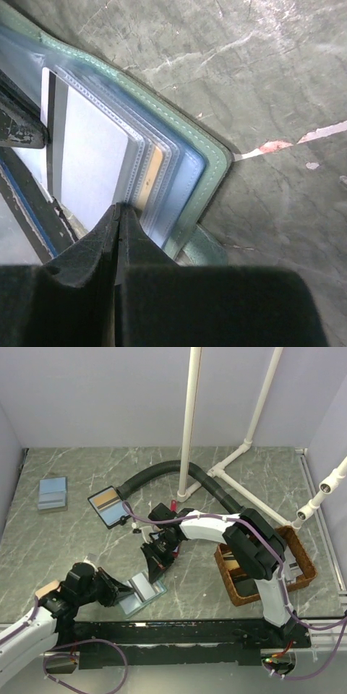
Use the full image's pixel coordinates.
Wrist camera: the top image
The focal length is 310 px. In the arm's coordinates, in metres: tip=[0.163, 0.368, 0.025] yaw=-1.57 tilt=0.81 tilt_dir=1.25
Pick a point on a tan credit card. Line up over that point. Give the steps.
Tan credit card: pixel (149, 181)
Going straight down, the gripper lands at: (144, 196)
Error right in the picture ≈ 0.013 m
Error up in the picture ≈ 0.023 m
Picture right, in the arm's axes = (cos(yaw), sin(yaw)) = (cos(-1.57), sin(-1.57)) = (0.001, -1.000)
Picture up, in the arm's axes = (-sin(yaw), cos(yaw)) = (1.000, 0.001)
Move = error right * picture right + error up * picture up = 0.013 * (0.001, -1.000) + 0.023 * (1.000, 0.001) = (0.023, -0.013) m
Goal = tip + move = (0.163, 0.368) + (0.023, -0.013) = (0.186, 0.355) m
Distance to move = sqrt(0.023^2 + (-0.013)^2) = 0.026 m
Lined up to begin with (within 0.02 m)? 0.026 >= 0.02, so no
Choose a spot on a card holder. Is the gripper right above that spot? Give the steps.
Card holder: pixel (205, 170)
Going straight down, the gripper lands at: (144, 196)
Error right in the picture ≈ 0.033 m
Error up in the picture ≈ 0.035 m
Picture right, in the arm's axes = (cos(yaw), sin(yaw)) = (cos(-1.57), sin(-1.57)) = (0.001, -1.000)
Picture up, in the arm's axes = (-sin(yaw), cos(yaw)) = (1.000, 0.001)
Move = error right * picture right + error up * picture up = 0.033 * (0.001, -1.000) + 0.035 * (1.000, 0.001) = (0.035, -0.033) m
Goal = tip + move = (0.163, 0.368) + (0.035, -0.033) = (0.198, 0.335) m
Distance to move = sqrt(0.035^2 + (-0.033)^2) = 0.048 m
Lined up (within 0.02 m)? 0.048 >= 0.02, so no
